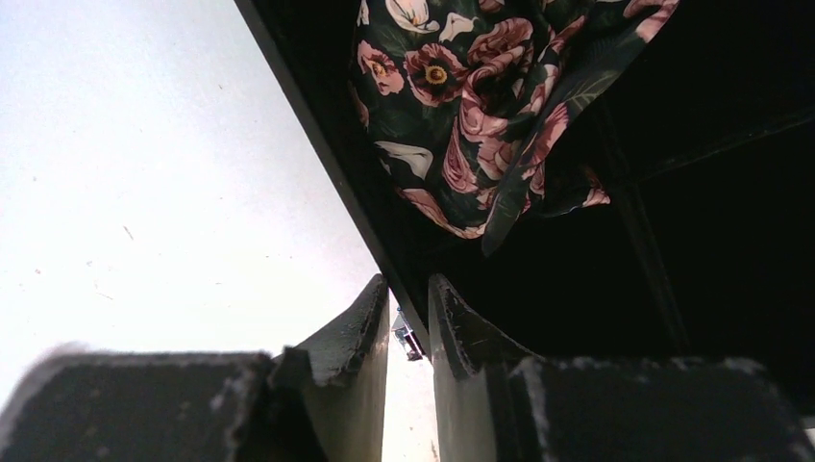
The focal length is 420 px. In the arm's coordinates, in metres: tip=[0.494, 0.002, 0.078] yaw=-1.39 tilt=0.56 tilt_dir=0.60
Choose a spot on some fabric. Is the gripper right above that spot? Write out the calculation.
Fabric: pixel (480, 72)
Going straight down, the gripper lands at: (408, 281)
Error right in the picture ~ 0.023 m
Error up in the picture ~ 0.071 m
Picture right, in the arm's axes = (cos(yaw), sin(yaw)) = (cos(-1.39), sin(-1.39)) = (0.180, -0.984)
Picture up, in the arm's axes = (-sin(yaw), cos(yaw)) = (0.984, 0.180)
Move = error right * picture right + error up * picture up = 0.023 * (0.180, -0.984) + 0.071 * (0.984, 0.180) = (0.074, -0.010) m
Goal = tip + move = (0.494, 0.002) + (0.074, -0.010) = (0.568, -0.008) m
Distance to move = sqrt(0.074**2 + (-0.010)**2) = 0.075 m
Lined up (within 0.02 m)? 0.075 >= 0.02, so no
